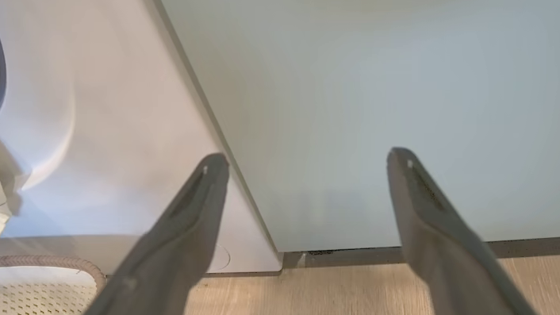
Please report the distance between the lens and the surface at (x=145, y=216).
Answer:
approx. 46.2 centimeters
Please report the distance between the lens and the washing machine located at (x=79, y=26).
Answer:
approx. 27.4 centimeters
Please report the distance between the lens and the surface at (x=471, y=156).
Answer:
approx. 33.3 centimeters
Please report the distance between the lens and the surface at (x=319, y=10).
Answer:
approx. 24.4 centimeters
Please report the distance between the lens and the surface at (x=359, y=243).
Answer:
approx. 45.9 centimeters
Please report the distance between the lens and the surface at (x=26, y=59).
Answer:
approx. 32.7 centimeters
